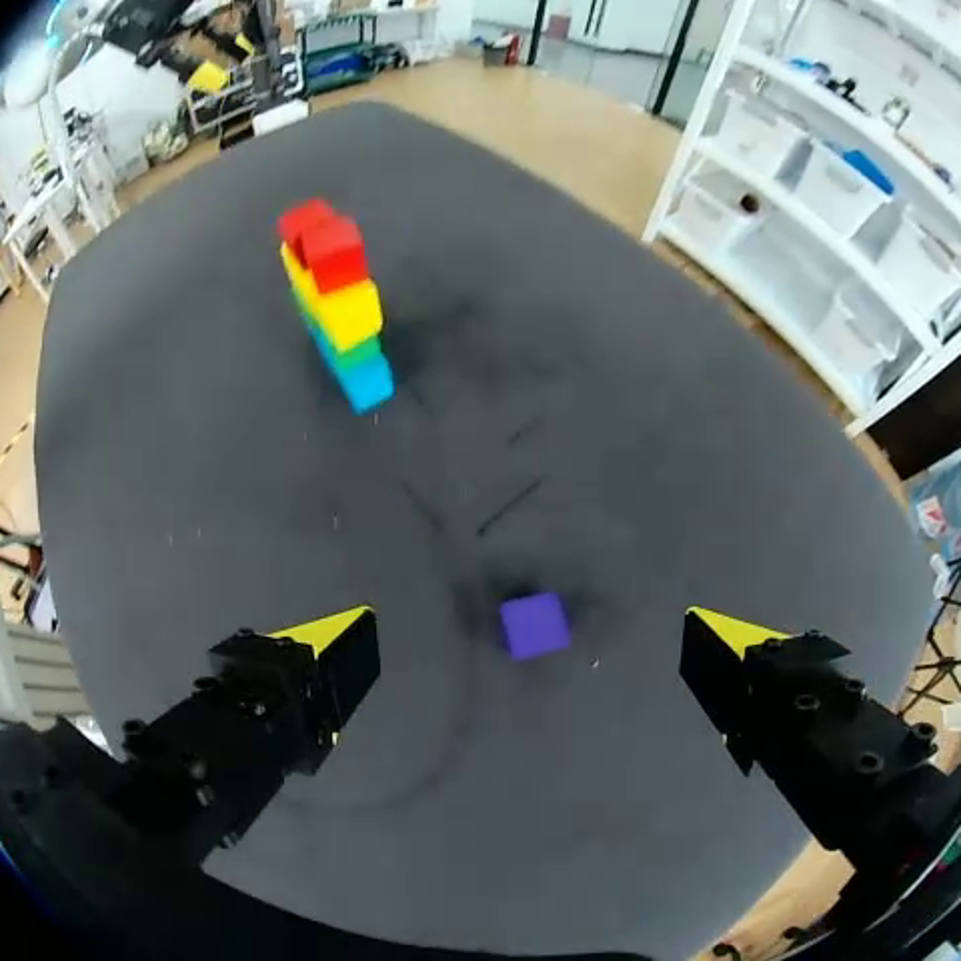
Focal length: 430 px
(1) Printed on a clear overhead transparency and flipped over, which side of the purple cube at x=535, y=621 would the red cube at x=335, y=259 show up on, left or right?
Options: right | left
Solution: right
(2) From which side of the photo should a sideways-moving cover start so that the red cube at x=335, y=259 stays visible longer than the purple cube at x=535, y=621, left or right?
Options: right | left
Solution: right
